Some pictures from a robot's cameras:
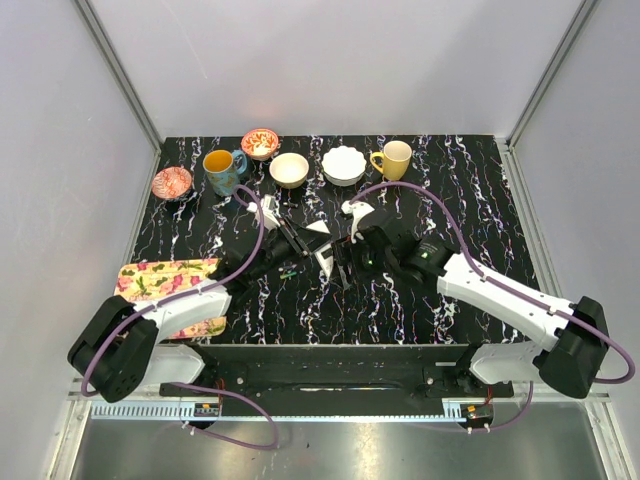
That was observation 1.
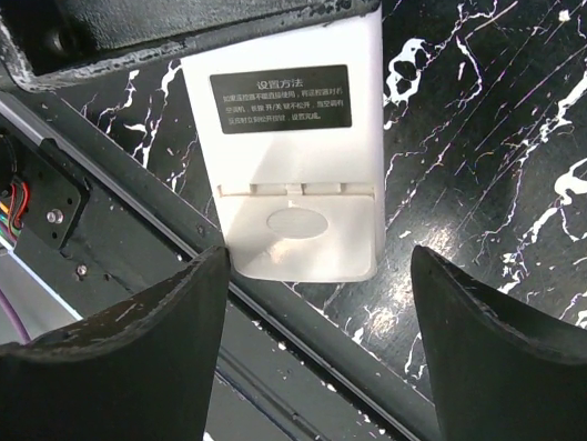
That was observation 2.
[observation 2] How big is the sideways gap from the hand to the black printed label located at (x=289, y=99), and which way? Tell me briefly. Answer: Maybe 0.3 inches to the left.
